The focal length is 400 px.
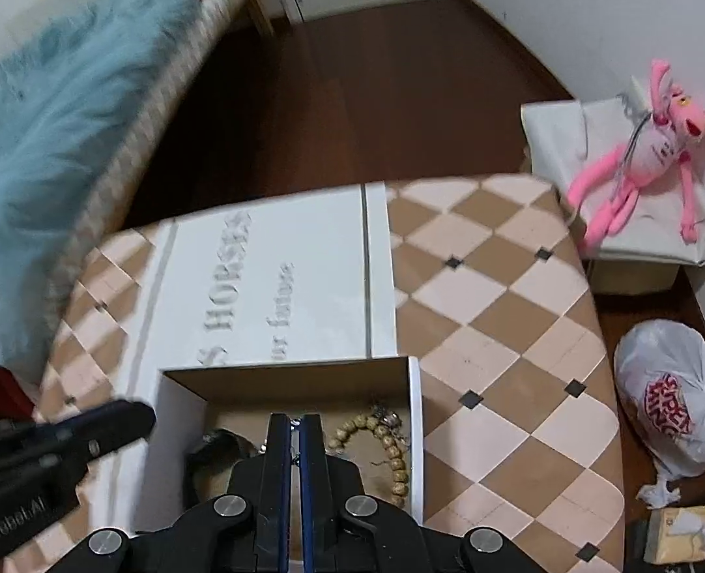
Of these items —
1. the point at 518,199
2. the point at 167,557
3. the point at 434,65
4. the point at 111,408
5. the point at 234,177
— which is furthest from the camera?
the point at 434,65

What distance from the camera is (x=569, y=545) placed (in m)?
0.20

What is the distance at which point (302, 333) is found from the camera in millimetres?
332

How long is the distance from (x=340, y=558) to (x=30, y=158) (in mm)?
659

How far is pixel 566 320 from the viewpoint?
292mm

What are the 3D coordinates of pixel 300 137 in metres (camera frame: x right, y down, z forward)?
(-0.157, -0.490, 1.252)

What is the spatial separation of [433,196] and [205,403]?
28.5 centimetres

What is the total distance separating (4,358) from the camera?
0.35m

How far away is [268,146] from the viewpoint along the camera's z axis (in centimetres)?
126.5

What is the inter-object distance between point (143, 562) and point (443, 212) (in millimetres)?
365

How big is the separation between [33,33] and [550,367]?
101.86 inches

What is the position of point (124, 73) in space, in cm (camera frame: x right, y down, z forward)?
(-44.1, -45.0, 64.0)

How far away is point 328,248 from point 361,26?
188.2 cm

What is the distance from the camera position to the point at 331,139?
1.22m

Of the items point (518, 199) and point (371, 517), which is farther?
point (518, 199)

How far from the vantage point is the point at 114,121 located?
595mm

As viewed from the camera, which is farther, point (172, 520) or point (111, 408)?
point (172, 520)

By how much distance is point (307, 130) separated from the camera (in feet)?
4.17

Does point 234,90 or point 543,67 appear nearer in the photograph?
point 543,67

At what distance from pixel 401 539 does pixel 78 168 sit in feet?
2.17

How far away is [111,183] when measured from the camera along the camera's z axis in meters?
0.59

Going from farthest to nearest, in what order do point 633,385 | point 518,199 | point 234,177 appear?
point 234,177 → point 633,385 → point 518,199

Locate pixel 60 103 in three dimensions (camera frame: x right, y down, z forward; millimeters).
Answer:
(-536, -371, 560)
